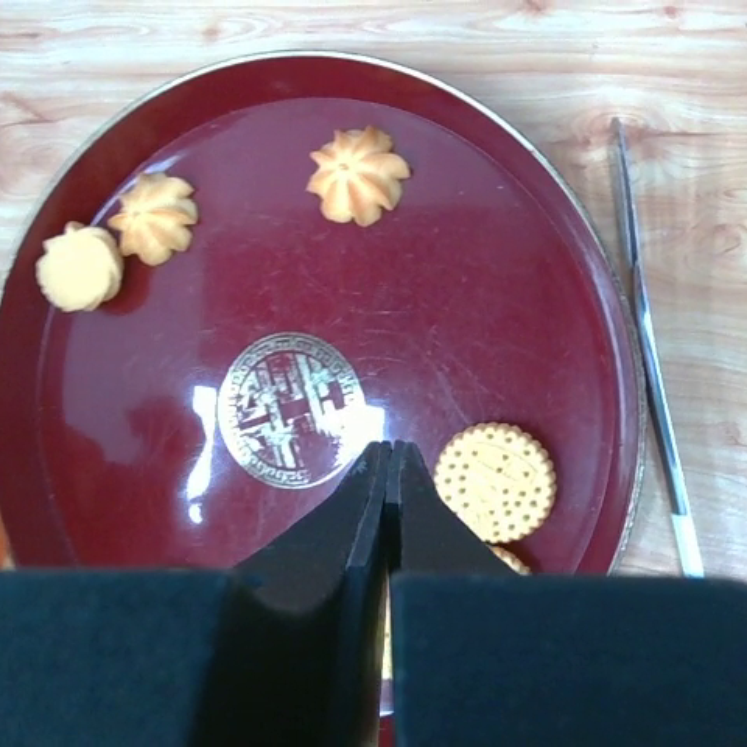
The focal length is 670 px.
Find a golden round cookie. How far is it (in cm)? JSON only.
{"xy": [492, 475], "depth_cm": 26.9}
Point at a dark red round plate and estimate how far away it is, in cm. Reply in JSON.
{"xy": [318, 335], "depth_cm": 30.2}
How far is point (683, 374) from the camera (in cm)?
26.3
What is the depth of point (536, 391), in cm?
27.7
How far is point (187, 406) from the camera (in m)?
0.319
